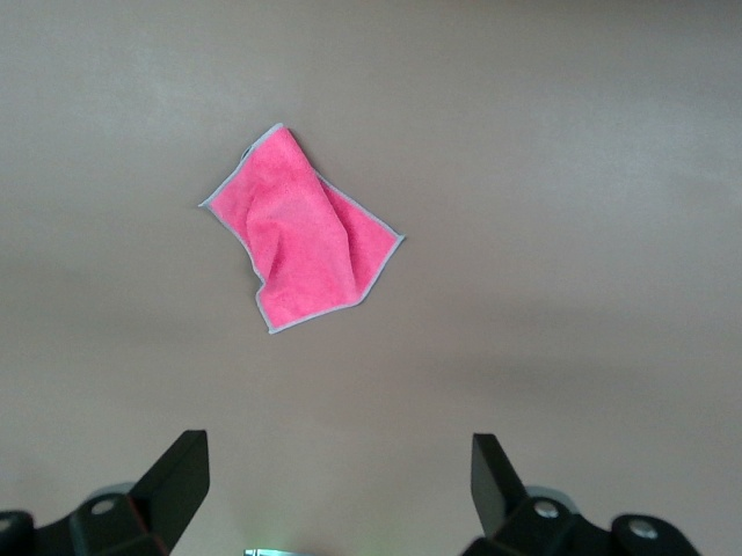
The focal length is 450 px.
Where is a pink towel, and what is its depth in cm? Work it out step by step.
Location: (318, 248)
Edge pixels: (225, 181), (358, 304)
Size in pixels = sqrt((358 - 225)**2 + (304 - 181)**2) = 181 px
Physical size ~ 22.5 cm
Depth = focal length * physical size / size in pixels = 450 * 22.5 / 181 = 55.9 cm
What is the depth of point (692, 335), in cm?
60.8
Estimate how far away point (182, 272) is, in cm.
58.4
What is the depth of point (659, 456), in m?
0.649
